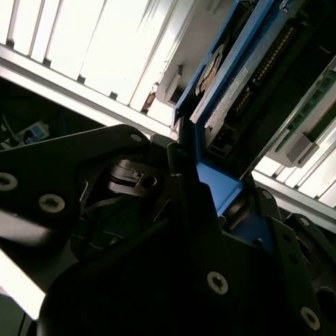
Q: Give me the depth of point (309,34).
A: 0.103 metres B: 0.172 metres
A: A
Q: I'd like the distance from the camera to the disk seen at (265,70).
A: 0.114 metres B: 0.263 metres C: 0.173 metres
A: A
Q: what is distance of point (95,108) to the camera
A: 0.109 metres B: 0.343 metres C: 0.609 metres D: 0.193 metres
A: B
Q: In this picture, how far from the camera is point (223,94)?
A: 0.139 metres B: 0.298 metres
A: A
Q: Distance of the disk seen at (265,70) relative to point (58,142)?
A: 0.049 metres B: 0.028 metres C: 0.150 metres D: 0.086 metres
A: D
